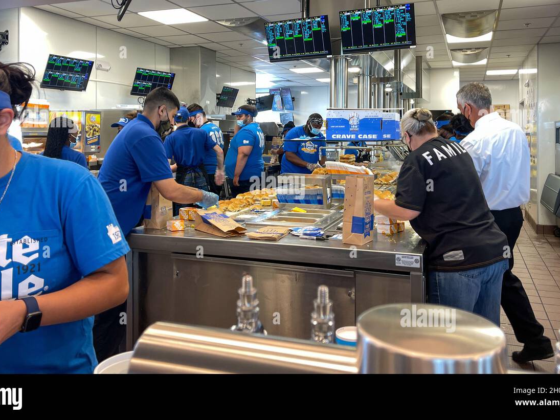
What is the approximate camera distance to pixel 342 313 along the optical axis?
266cm

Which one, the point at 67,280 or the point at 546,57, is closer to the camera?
the point at 67,280

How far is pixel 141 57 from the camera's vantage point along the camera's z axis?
10.4 meters

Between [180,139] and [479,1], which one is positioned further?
[479,1]

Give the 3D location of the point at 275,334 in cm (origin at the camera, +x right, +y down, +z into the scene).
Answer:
(-2, 73, 288)

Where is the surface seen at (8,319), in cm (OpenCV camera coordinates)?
(-63, 26, 114)

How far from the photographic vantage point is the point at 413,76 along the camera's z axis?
40.5 feet

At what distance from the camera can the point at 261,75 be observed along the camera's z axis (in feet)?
50.9

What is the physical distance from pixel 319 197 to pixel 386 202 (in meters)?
1.32

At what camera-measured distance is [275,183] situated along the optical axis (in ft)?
25.2

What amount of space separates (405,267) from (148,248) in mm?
1544

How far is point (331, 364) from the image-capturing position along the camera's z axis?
558 mm

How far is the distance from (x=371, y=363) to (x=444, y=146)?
2.35 meters

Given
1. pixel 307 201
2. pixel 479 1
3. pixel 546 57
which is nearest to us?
pixel 307 201

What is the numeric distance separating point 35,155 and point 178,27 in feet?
27.9

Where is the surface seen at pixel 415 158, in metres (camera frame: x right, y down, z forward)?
(0.71, -0.27, 2.59)

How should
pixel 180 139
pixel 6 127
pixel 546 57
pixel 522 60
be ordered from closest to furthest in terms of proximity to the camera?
pixel 6 127 → pixel 180 139 → pixel 546 57 → pixel 522 60

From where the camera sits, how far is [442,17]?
8.05 m

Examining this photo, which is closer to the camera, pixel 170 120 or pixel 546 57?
pixel 170 120

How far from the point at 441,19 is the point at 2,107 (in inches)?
320

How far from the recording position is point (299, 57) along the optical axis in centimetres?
582

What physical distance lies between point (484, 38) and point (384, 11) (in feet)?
17.2

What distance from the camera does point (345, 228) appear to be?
2.67 meters
